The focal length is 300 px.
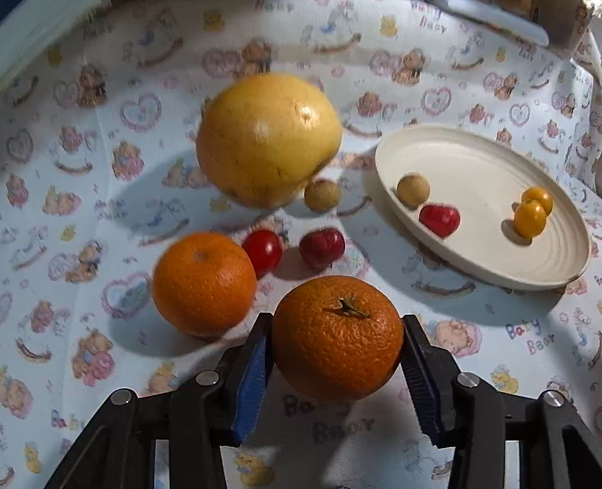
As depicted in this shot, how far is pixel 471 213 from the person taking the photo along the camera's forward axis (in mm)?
205

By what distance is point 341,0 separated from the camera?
169 mm

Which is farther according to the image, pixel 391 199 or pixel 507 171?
pixel 507 171

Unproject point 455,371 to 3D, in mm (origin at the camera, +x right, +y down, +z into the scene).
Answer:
(44, 38, 75)

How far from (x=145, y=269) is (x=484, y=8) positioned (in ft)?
1.128

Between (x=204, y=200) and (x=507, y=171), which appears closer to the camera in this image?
(x=204, y=200)

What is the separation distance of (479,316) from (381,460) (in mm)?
100

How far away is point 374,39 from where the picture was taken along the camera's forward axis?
0.636ft

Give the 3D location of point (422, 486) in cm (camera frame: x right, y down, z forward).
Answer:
(4.9, 10.6, 9.3)

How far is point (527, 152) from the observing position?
11.46 inches

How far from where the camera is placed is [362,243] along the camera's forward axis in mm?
190

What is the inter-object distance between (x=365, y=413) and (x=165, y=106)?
0.243 meters

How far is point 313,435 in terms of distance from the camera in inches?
4.45

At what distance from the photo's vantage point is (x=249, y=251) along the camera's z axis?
0.531 feet

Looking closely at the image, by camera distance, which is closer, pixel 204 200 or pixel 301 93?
pixel 301 93

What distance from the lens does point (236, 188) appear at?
0.567 ft

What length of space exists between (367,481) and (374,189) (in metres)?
0.197
